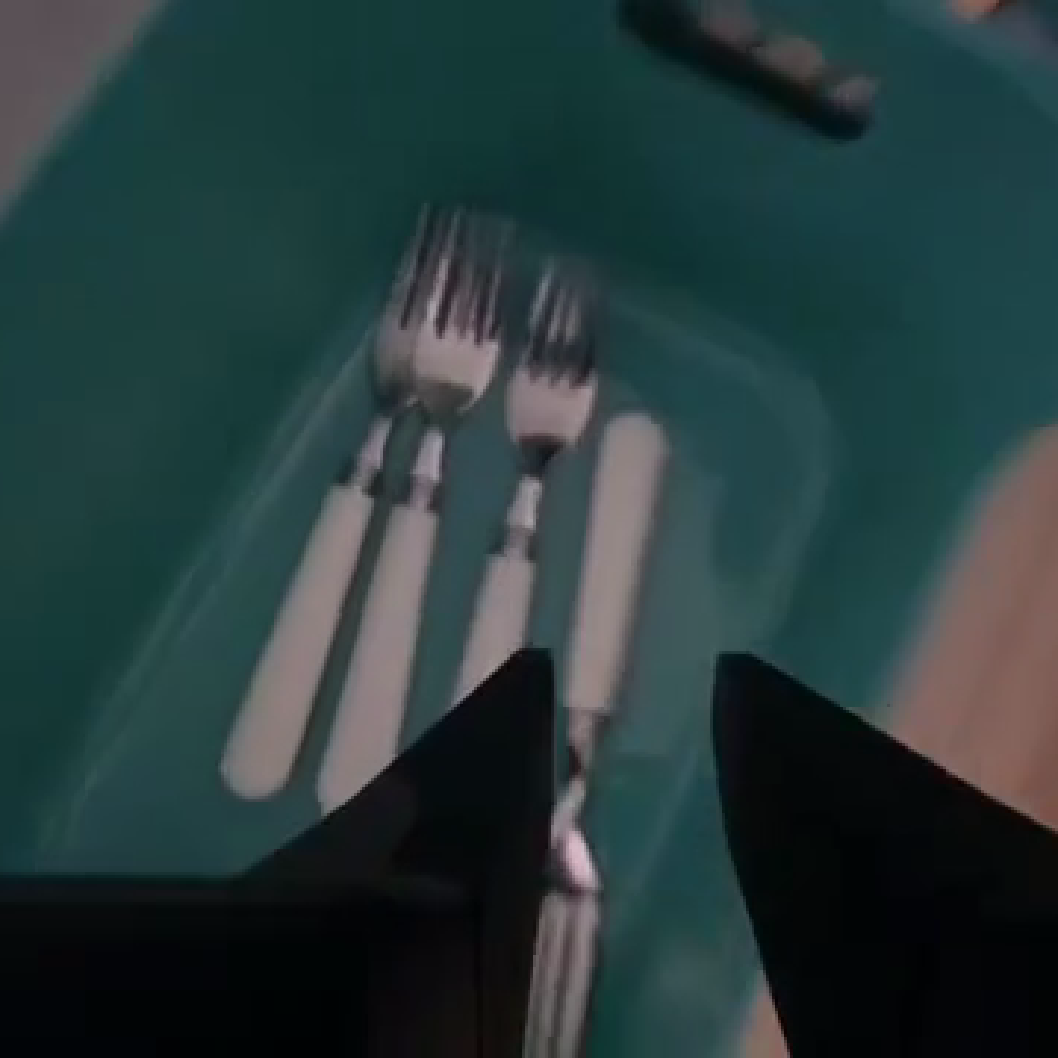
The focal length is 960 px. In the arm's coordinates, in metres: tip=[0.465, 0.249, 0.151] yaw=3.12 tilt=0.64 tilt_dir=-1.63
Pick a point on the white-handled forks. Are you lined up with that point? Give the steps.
White-handled forks: pixel (399, 573)
Spot straight below the gripper: (590, 777)
Error right in the picture ≈ -0.051 m
Error up in the picture ≈ 0.053 m
Picture right, in the arm's axes = (cos(yaw), sin(yaw)) = (cos(3.12), sin(3.12)) = (-1.000, 0.022)
Picture up, in the arm's axes = (-sin(yaw), cos(yaw)) = (-0.022, -1.000)
Move = error right × picture right + error up × picture up = -0.051 × (-1.000, 0.022) + 0.053 × (-0.022, -1.000) = (0.050, -0.054) m
New position = tip + move = (0.465, 0.249) + (0.050, -0.054) = (0.515, 0.195) m
Distance to move = √(0.050² + (-0.054)²) = 0.074 m
Lined up (within 0.02 m)? 0.074 ≥ 0.02, so no
